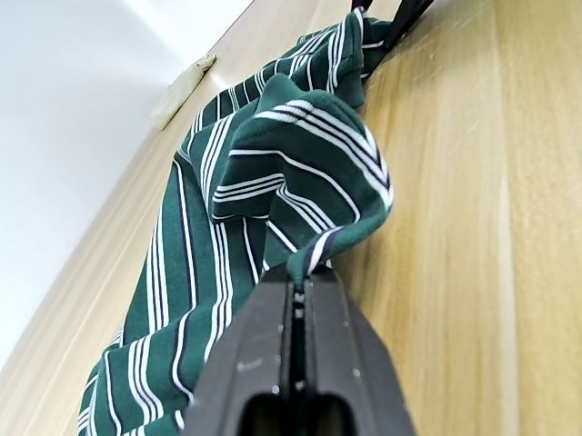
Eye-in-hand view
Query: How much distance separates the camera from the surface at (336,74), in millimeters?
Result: About 181 mm.
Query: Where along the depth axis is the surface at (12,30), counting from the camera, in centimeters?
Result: About 55 cm.
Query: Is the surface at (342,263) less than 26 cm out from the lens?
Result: Yes.
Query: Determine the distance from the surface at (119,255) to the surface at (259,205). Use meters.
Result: About 0.35 m.
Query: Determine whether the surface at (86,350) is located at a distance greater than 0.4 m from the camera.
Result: No.
